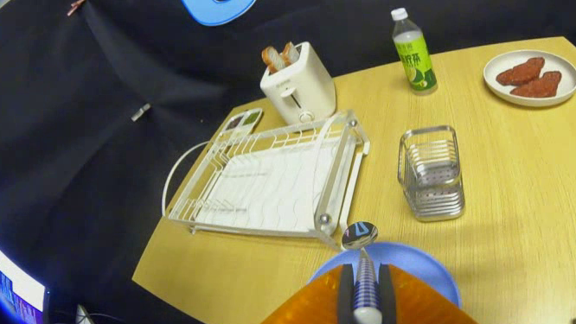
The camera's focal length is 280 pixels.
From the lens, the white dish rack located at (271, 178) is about 23.6 inches away.
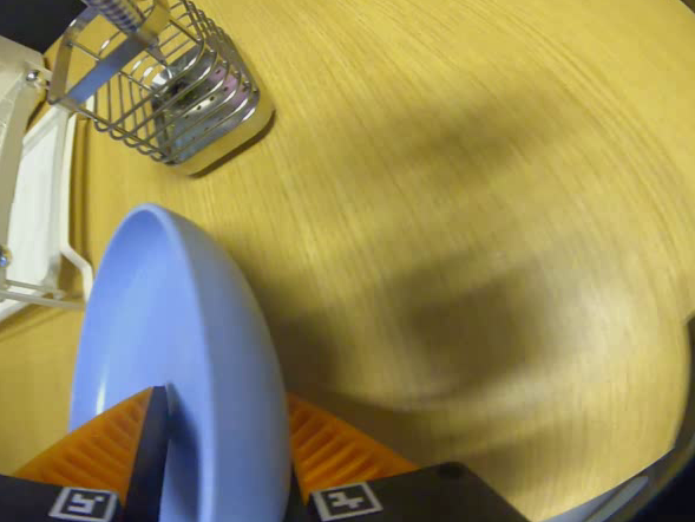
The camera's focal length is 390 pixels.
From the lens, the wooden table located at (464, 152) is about 6.1 inches away.
